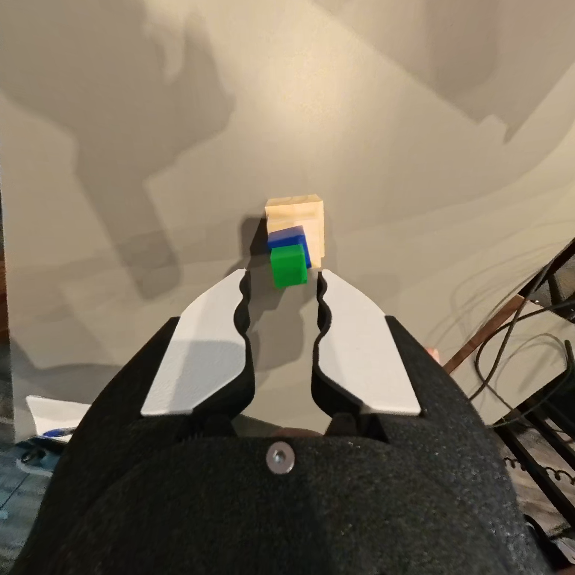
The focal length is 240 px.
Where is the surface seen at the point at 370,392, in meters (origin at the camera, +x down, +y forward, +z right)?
(0.029, 0.066, 0.023)

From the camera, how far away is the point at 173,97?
213mm

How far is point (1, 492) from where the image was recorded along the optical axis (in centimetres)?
205.3

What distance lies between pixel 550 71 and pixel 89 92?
15.72 inches

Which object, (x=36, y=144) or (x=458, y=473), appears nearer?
(x=458, y=473)

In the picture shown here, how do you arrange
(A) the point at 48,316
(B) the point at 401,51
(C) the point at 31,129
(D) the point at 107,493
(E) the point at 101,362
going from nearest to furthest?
(D) the point at 107,493
(B) the point at 401,51
(C) the point at 31,129
(A) the point at 48,316
(E) the point at 101,362

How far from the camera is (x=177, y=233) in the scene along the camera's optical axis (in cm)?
26.8

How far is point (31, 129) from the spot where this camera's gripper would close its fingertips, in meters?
0.281

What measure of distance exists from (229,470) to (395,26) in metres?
0.302

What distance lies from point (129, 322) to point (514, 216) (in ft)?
1.569

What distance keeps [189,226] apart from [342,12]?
22.5 cm

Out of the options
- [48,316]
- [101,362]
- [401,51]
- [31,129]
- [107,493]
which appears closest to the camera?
[107,493]

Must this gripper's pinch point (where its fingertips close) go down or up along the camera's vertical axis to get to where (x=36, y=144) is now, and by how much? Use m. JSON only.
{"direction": "up", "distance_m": 0.126}

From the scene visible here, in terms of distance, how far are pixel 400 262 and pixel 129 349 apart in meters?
0.381

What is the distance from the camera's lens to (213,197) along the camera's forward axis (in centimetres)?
25.2

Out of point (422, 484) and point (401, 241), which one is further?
point (401, 241)

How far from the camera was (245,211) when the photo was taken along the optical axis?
0.849ft

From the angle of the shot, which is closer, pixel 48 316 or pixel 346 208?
pixel 346 208

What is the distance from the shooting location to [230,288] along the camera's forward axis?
0.109 m

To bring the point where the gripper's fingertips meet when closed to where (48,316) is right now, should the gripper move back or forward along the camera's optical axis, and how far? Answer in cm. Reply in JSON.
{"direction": "forward", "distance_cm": 17.0}

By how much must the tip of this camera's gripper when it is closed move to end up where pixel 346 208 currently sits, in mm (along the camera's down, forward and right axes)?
(-76, 115, 65)

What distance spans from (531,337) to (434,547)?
0.441 metres

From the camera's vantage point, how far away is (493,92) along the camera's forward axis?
21.4 cm

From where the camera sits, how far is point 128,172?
0.239 meters

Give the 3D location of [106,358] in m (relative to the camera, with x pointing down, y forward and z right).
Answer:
(0.103, 0.349, -0.261)

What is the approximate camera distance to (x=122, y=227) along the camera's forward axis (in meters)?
0.264

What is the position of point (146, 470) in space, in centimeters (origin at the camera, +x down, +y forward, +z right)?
(3.6, 4.8, -2.8)
